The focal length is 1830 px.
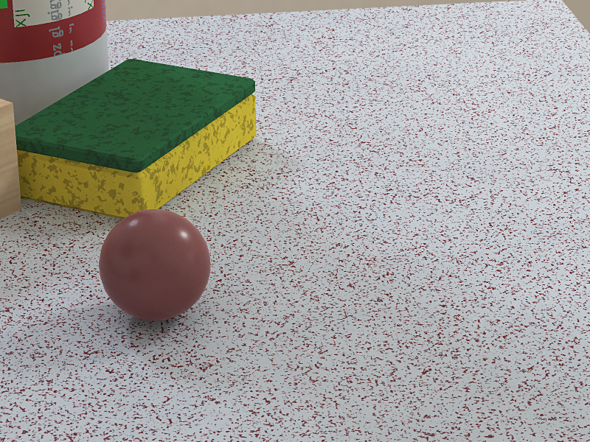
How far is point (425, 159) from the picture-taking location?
78.9cm

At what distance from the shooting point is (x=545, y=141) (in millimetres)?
806

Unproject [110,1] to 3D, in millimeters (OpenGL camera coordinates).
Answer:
(-319, 380, -3158)

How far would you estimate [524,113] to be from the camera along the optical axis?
83.7 cm

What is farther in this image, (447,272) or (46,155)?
(46,155)

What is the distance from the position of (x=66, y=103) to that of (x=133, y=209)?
0.073m

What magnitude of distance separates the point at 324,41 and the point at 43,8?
7.47 inches

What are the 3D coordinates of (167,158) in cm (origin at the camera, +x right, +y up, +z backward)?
(-5.2, 2.5, -74.1)

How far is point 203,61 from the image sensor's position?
904mm

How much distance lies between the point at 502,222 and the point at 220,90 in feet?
0.461

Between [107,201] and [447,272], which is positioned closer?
[447,272]

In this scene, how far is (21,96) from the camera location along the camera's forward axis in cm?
79.6

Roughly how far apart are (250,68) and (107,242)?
267 millimetres

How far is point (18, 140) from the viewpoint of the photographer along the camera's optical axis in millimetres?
743

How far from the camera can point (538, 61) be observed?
89.9cm

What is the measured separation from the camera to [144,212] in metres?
0.647
